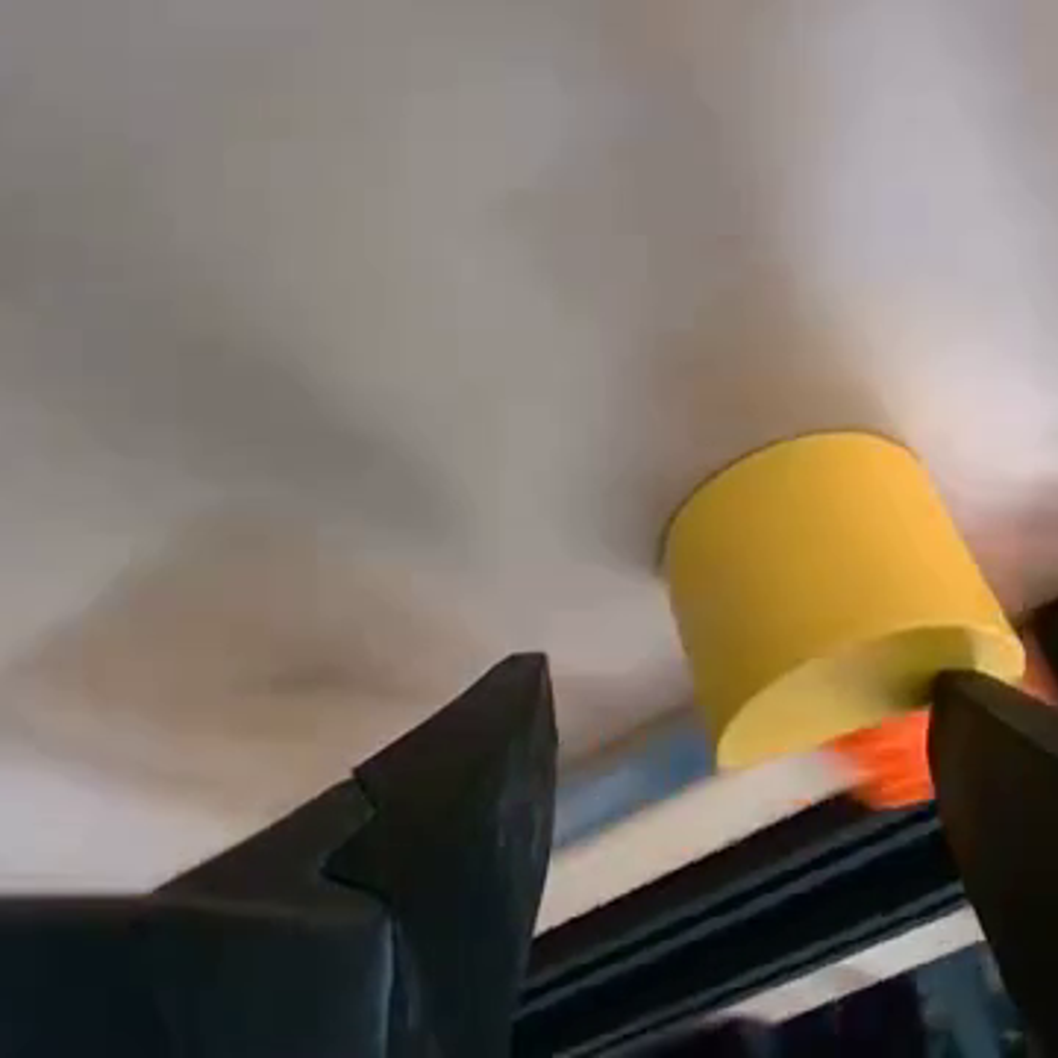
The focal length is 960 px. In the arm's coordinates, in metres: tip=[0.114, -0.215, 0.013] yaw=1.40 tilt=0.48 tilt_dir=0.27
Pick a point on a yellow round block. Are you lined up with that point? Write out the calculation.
Yellow round block: at (839, 589)
Spot straight below the gripper: (750, 696)
Offset right in the image ≈ 0.008 m
Offset up in the image ≈ 0.017 m
Image right, in the arm's axes = (cos(yaw), sin(yaw)) = (cos(1.40), sin(1.40)) = (0.170, 0.985)
Image up, in the arm's axes = (-sin(yaw), cos(yaw)) = (-0.985, 0.170)
Move = offset right × image right + offset up × image up = 0.008 × (0.170, 0.985) + 0.017 × (-0.985, 0.170) = (-0.015, 0.011) m
Goal = tip + move = (0.114, -0.215) + (-0.015, 0.011) = (0.099, -0.204) m
Distance to move = √((-0.015)² + 0.011²) = 0.019 m
Lined up (within 0.02 m)? 0.019 < 0.02, so yes
